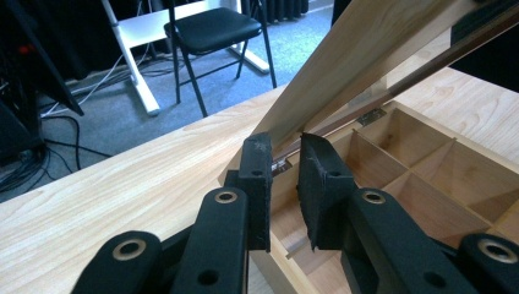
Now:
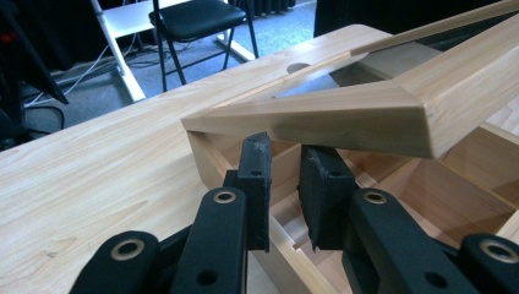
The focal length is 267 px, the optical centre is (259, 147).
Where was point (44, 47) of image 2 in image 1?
[61, 57]
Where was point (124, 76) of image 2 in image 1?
[137, 85]
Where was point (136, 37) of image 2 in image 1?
[149, 46]
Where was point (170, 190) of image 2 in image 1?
hidden
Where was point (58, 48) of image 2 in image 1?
[73, 58]
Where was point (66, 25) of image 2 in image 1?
[82, 35]
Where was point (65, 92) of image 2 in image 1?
[80, 102]
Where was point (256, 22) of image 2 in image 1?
[269, 29]
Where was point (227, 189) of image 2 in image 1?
on the gripper
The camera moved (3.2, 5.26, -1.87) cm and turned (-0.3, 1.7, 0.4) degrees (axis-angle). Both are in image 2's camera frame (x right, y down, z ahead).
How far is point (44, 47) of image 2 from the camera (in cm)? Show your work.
Match in image 1: (61, 57)
Lens distortion: small
With the camera's turn undone = (61, 57) rotated by (0.3, -1.7, -0.4) degrees = (47, 55)
Parallax in y = 55 − 47 = 8 px, too small to triangulate
Estimated depth ≈ 162.5 cm
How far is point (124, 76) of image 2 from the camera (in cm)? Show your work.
Match in image 1: (137, 85)
Lens distortion: small
With the camera's turn undone = (137, 85) rotated by (0.3, -1.7, -0.4) degrees = (127, 84)
Parallax in y = 84 − 76 = 8 px, too small to triangulate
Estimated depth ≈ 162.5 cm
